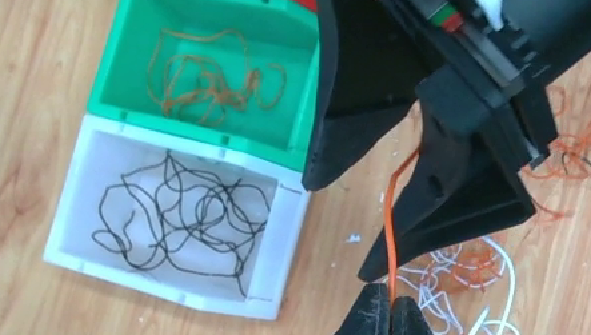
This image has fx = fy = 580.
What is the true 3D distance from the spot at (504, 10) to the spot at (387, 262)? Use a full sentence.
From the spot at (504, 10) to the spot at (387, 262) it is 10.6 cm.

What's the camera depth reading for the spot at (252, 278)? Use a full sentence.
The photo places the spot at (252, 278) at a depth of 45.8 cm.

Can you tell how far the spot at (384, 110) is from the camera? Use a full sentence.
The camera sees the spot at (384, 110) at a depth of 26.1 cm.

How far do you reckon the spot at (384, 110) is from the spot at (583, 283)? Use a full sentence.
The straight-line distance between the spot at (384, 110) and the spot at (583, 283) is 26.8 cm.

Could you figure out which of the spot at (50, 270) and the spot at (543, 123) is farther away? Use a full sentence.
Looking at the spot at (50, 270) and the spot at (543, 123), the one further back is the spot at (50, 270).

